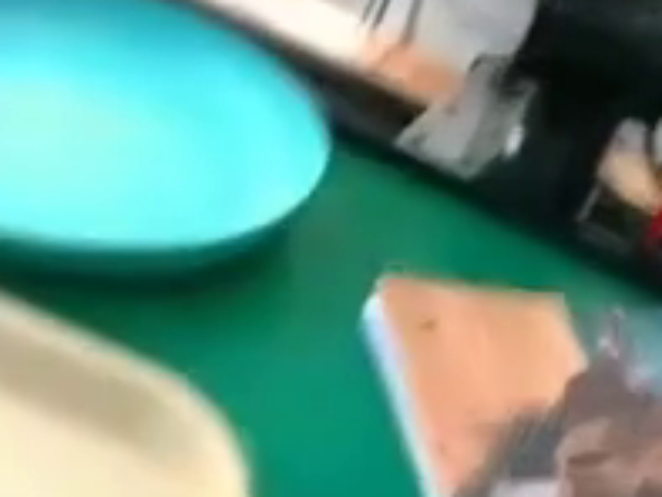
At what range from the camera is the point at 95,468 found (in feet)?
1.43

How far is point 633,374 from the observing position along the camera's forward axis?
583 millimetres

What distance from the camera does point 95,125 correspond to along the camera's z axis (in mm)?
653

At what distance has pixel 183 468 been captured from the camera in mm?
432

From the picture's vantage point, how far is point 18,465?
1.400 ft

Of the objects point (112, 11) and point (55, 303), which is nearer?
point (55, 303)

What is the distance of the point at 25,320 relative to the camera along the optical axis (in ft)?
1.51

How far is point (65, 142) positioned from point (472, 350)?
0.25 m

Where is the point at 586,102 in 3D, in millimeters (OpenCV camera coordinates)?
(152, -86, 646)

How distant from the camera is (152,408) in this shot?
0.44 metres

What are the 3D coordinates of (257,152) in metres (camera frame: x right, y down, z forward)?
(-0.039, -0.053, 0.654)

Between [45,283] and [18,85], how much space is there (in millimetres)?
178

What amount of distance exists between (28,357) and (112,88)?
27.5cm

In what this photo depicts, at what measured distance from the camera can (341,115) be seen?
0.75 meters

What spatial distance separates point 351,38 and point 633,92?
0.30m

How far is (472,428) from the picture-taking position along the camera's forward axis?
508 millimetres

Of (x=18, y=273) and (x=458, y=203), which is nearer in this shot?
(x=18, y=273)

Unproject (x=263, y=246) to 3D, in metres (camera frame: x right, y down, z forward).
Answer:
(-0.034, 0.001, 0.607)

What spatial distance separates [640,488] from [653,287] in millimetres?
208

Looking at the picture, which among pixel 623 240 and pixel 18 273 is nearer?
pixel 18 273

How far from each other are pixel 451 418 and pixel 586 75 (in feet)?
0.76
